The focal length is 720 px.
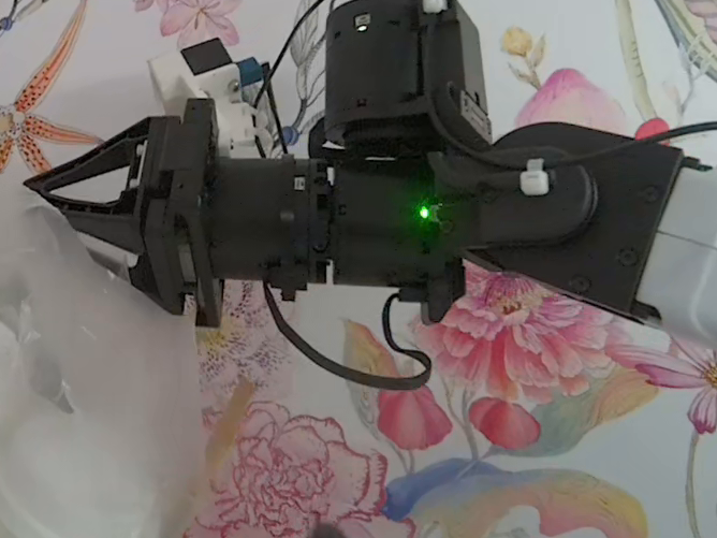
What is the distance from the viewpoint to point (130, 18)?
1.556ft

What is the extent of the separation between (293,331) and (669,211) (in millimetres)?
265

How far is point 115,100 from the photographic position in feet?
1.57

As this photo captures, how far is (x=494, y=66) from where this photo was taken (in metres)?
0.48

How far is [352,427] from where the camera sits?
1.657ft

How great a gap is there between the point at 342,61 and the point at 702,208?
14.0 centimetres

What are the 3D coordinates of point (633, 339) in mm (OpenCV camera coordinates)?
(149, 34, 502)

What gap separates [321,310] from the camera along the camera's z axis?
1.630 ft

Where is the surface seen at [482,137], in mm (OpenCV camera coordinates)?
(46, -52, 320)

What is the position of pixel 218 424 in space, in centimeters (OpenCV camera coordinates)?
(-9.8, 9.8, 50.3)

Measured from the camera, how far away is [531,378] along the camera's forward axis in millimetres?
504

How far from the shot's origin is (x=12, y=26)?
18.56 inches

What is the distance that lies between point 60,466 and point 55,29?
0.31 m

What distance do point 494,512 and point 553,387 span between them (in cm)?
8.1

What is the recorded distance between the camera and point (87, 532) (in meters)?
0.31

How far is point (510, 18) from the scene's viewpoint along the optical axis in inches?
18.92

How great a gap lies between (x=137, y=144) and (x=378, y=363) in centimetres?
23.2

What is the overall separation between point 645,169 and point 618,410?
0.25m
